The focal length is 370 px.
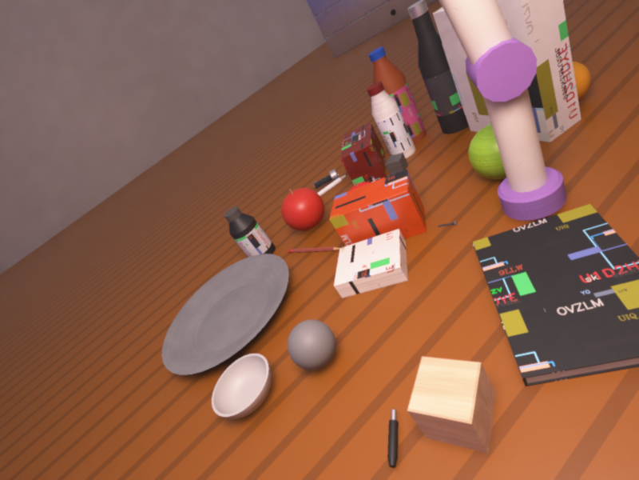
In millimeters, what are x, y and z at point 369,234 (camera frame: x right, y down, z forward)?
(74, -9, 545)

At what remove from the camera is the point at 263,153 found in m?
1.332

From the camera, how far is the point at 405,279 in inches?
18.55

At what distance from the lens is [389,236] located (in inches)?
20.38

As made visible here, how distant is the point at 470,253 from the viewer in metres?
0.454

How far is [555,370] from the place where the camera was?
294 mm

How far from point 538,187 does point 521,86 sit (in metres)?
0.127

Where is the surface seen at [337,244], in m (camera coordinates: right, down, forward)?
(0.030, 0.007, 0.621)

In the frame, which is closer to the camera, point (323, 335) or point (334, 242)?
point (323, 335)

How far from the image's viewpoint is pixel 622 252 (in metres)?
0.341

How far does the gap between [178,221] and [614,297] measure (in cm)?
115.6

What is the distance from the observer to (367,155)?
27.23 inches

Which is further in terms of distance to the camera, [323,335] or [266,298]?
[266,298]

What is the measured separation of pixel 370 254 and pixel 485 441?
10.64 inches

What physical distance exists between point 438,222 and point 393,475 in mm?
332

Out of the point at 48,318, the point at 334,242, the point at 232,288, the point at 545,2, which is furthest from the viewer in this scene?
the point at 48,318

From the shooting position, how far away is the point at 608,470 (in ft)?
0.803

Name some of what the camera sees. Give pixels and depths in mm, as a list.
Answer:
- block (454, 402): 277 mm
- bottle (398, 92): 707 mm
- box (379, 210): 516 mm
- plate (225, 314): 624 mm
